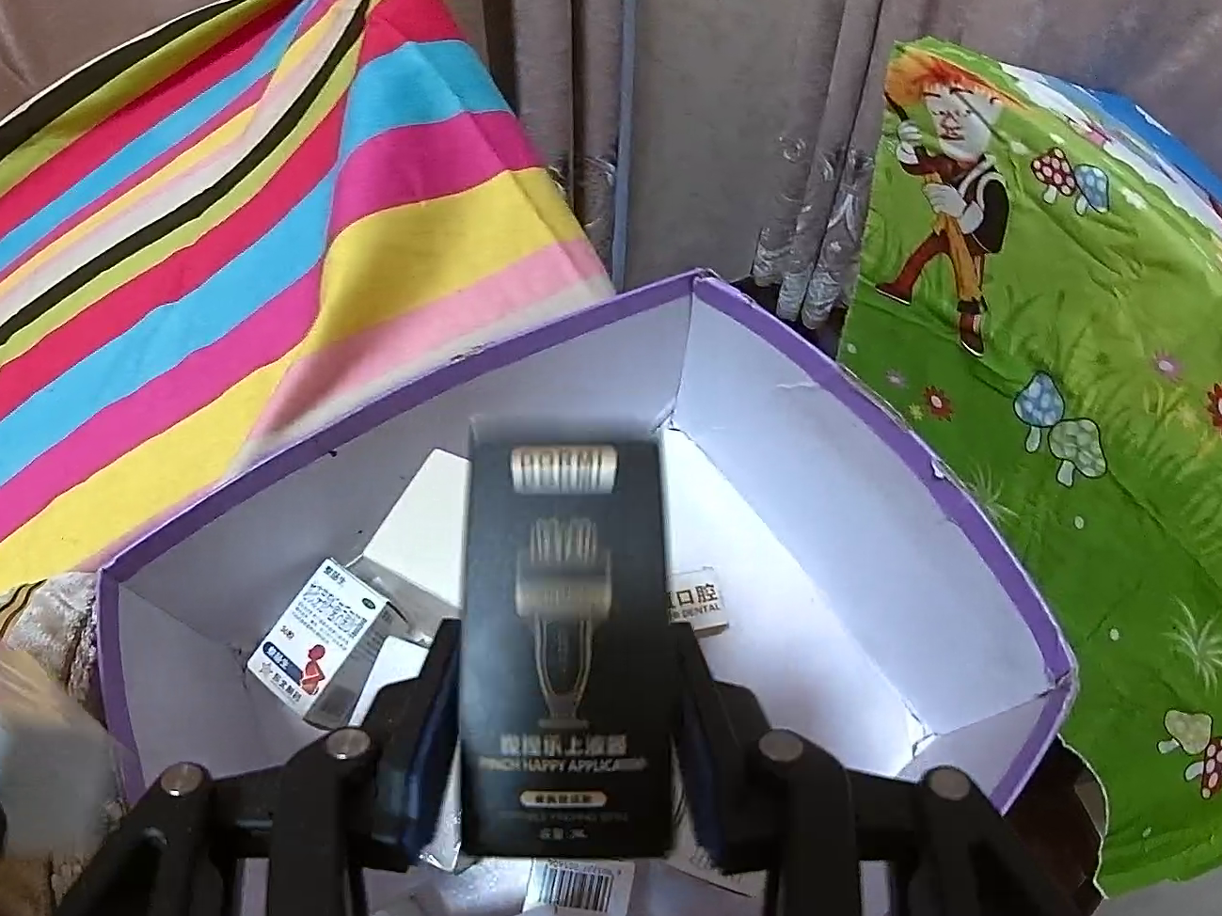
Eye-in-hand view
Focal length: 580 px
Is the black applicator box at column 566, row 655 more than 1.9 in in width?
A. Yes
B. No
B
Which horizontal direction in the frame leads the white box at column 315, row 660 to the green cartoon cloth at column 1010, row 333?
A. right
B. left
A
With respect to the camera, is the white box at column 315, row 660 moved farther or closer when it's brought to the green cartoon cloth at column 1010, row 333?
A. farther
B. closer
A
